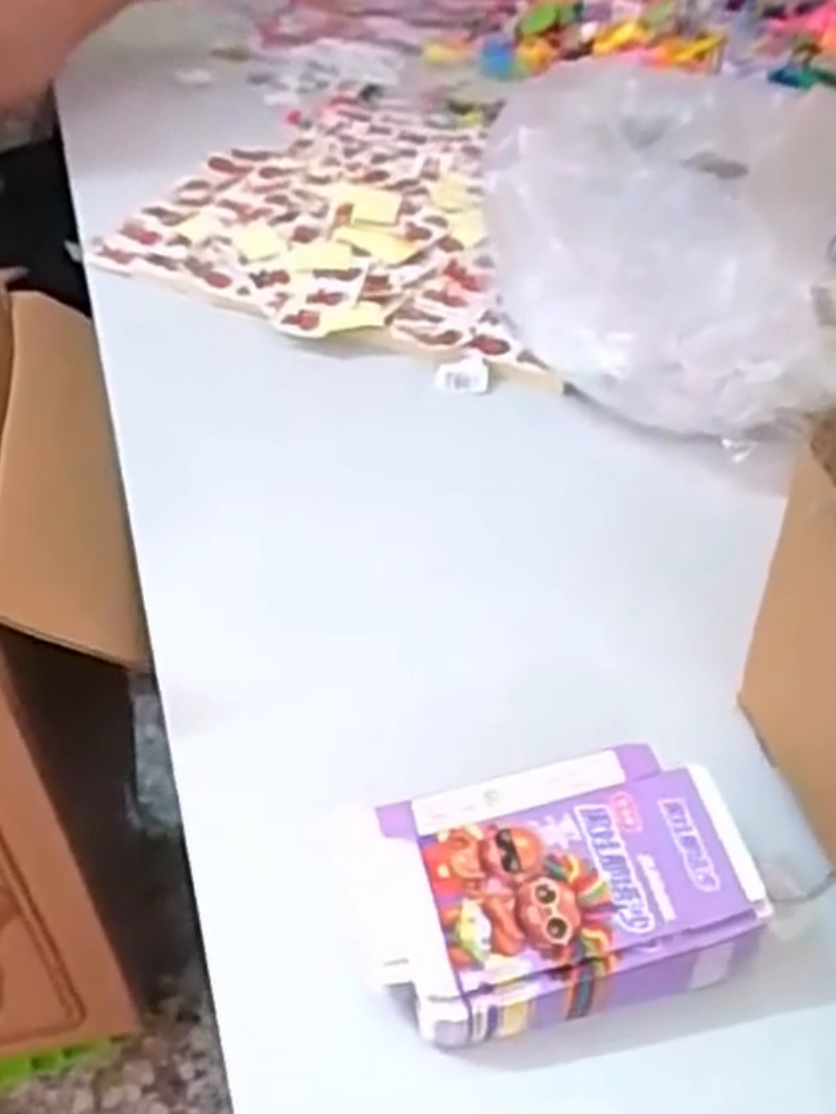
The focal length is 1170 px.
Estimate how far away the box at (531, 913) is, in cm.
45.6
